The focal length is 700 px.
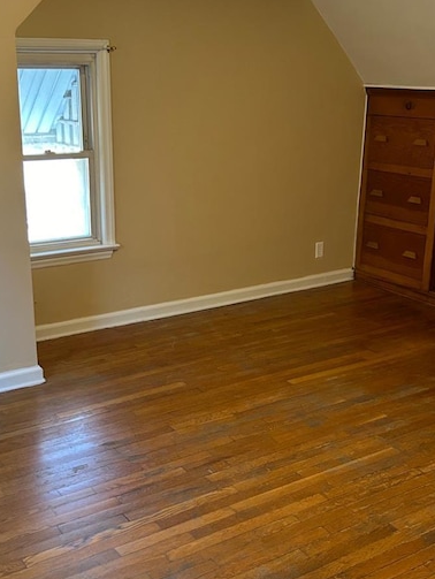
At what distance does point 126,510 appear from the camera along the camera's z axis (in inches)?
117

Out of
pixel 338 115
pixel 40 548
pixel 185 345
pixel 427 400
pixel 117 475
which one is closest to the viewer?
pixel 40 548

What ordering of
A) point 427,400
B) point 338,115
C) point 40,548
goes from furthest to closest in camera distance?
point 338,115 > point 427,400 > point 40,548

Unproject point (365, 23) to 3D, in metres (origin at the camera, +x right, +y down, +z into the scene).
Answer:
(1.07, -1.93, 5.15)

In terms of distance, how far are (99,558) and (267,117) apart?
3683 millimetres

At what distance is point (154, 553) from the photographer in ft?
8.87

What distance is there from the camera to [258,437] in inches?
140

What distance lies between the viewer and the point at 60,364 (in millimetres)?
4415

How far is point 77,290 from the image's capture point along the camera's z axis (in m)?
4.86

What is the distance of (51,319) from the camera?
4.82 m

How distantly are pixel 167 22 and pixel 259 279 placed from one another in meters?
2.10

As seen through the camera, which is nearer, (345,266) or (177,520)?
(177,520)

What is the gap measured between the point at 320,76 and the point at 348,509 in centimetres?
368

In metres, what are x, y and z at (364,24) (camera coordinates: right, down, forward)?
(1.07, -1.93, 5.17)

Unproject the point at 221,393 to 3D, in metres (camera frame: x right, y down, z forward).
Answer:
(0.02, 0.59, 4.04)

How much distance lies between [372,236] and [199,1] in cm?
244

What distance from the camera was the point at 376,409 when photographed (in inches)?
153

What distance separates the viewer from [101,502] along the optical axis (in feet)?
9.90

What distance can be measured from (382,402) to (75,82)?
2.81 metres

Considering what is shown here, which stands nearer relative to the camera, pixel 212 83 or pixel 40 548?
pixel 40 548

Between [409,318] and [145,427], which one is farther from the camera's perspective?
[409,318]

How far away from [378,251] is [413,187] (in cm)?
68

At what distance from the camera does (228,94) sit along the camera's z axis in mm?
5149
